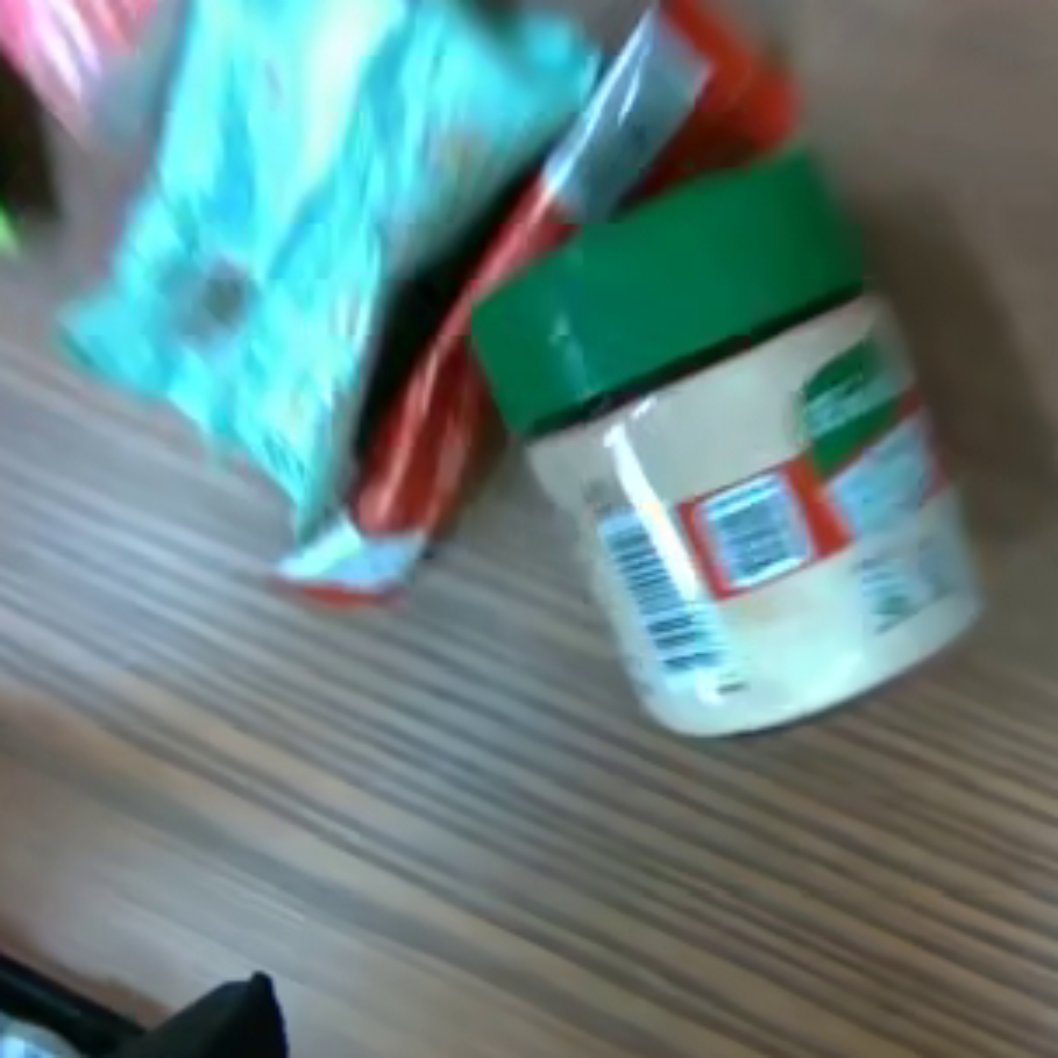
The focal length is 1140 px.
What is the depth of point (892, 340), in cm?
18.5
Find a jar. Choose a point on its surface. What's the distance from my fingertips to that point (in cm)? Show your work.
Where the fingertips would meet: at (680, 1042), depth ≈ 9.5 cm
Jar: at (689, 347), depth ≈ 16.8 cm
Forward = object depth − fingertip depth = 16.8 − 9.5 = 7.3 cm
Right of the fingertips ≈ 0.1 cm
Down from the fingertips ≈ -7.6 cm
Total distance = √(forward² + right² + down²) = √(7.3² + 0.1² + (-7.6)²) = 10.5 cm
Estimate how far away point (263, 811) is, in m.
0.32
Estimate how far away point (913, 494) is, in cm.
18.1
